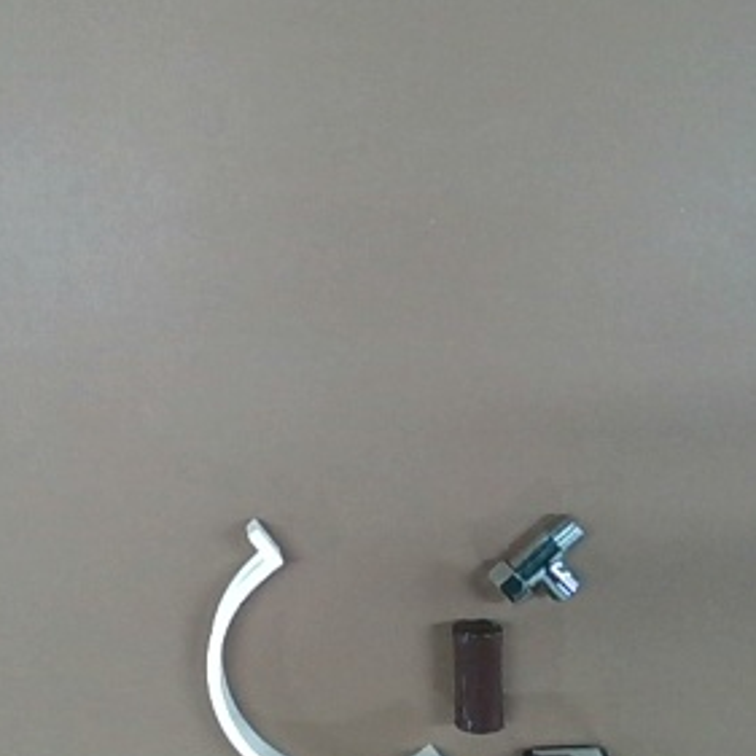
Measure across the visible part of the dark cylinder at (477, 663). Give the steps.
True span ≈ 6.7 cm
Endpoints: (477, 620), (477, 733)
Apparent span = 733 - 620 = 113 px
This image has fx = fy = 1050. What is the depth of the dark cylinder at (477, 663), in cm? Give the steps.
Distance = focal length × true span / apparent span = 1050 × 6.7 / 113 = 62.3 cm
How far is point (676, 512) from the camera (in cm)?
61.6
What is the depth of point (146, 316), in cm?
60.9
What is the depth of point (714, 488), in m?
0.614
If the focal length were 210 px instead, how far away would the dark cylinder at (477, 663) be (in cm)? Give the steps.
Distance = focal length × true span / apparent span = 210 × 6.7 / 113 = 12.5 cm
